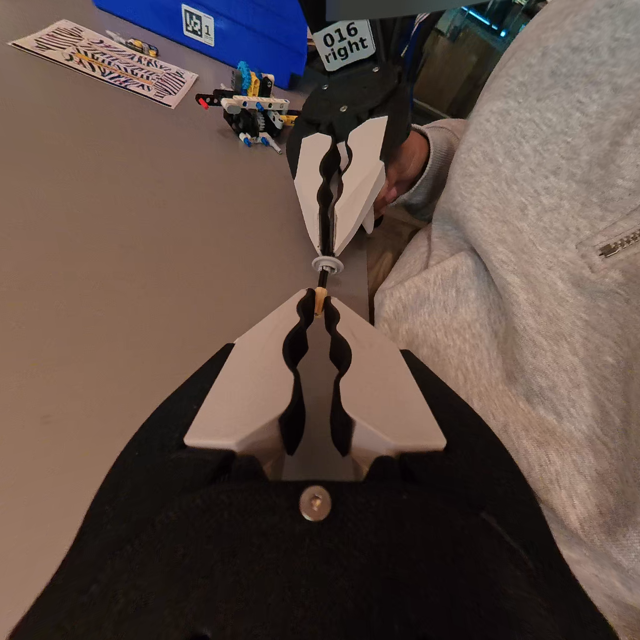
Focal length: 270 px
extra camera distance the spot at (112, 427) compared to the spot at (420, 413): 2.4 inches
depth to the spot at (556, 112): 6.3 inches
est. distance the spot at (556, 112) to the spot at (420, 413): 8.1 inches
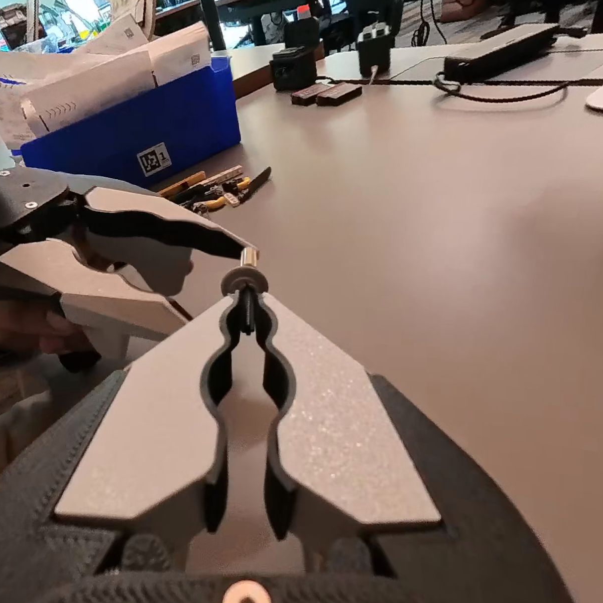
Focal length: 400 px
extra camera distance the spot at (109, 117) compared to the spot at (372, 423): 14.7 inches
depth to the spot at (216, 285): 12.7 inches
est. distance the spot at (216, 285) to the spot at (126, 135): 11.1 inches
